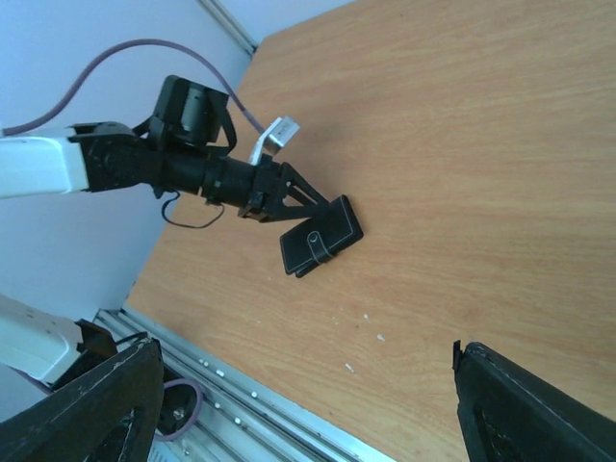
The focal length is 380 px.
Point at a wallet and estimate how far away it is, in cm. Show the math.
Position in the image: (322, 236)
Edge pixels: (284, 262), (354, 214)
Size in pixels = sqrt((354 - 284)**2 + (262 - 214)**2) = 85 px
Physical size ~ 10.9 cm
Distance from the camera = focal length * physical size / size in pixels = 380 * 10.9 / 85 = 48.7 cm
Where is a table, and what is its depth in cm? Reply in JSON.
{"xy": [462, 144], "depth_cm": 43.0}
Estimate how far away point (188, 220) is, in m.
0.737
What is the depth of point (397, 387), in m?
0.351
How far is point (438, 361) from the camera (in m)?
0.340
